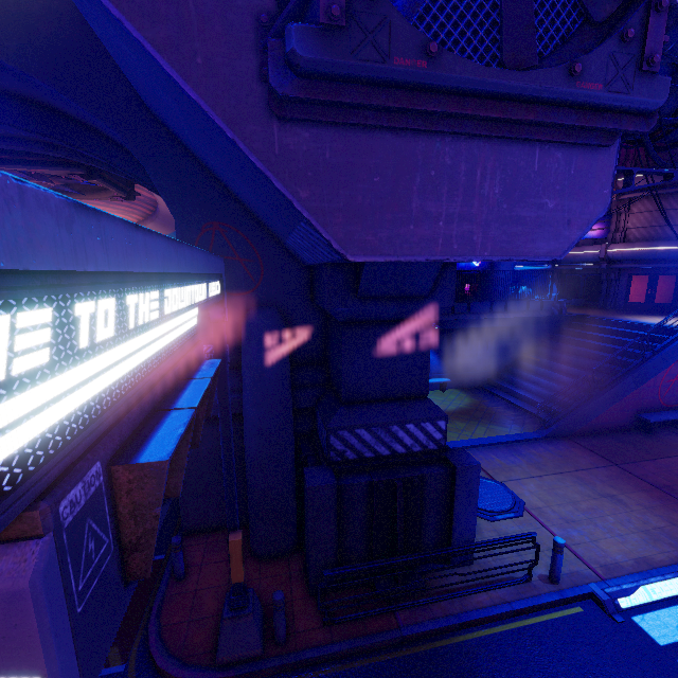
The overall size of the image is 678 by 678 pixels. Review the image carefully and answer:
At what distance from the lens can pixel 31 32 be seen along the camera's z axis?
7035 millimetres

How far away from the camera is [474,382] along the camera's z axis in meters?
20.8

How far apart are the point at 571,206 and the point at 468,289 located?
77.9 feet

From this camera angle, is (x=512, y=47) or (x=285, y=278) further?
(x=285, y=278)

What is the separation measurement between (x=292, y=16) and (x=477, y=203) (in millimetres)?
2848

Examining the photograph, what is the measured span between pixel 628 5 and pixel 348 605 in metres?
9.99

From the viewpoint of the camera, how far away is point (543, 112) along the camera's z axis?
3605 millimetres

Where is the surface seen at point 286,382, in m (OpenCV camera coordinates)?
(-1.29, 1.08, 8.36)

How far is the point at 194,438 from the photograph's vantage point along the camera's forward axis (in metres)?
2.53

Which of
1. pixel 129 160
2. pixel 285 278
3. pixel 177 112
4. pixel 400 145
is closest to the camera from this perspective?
pixel 400 145

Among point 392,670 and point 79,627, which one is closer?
point 79,627

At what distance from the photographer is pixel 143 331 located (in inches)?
75.4

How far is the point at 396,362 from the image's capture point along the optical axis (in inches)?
309

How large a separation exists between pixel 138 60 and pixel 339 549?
9315mm

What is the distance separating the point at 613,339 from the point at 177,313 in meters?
22.1

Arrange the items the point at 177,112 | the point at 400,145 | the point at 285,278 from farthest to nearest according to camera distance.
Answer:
1. the point at 285,278
2. the point at 177,112
3. the point at 400,145

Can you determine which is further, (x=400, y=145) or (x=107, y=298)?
(x=400, y=145)

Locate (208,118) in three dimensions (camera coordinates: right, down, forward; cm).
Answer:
(-145, -244, 375)

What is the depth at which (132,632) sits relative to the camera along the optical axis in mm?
6930

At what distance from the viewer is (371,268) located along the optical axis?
6.52m

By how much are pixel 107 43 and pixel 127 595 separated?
282 inches

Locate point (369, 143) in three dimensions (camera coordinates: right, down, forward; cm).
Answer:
(36, -231, 401)

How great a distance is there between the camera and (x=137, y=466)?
1.38 m
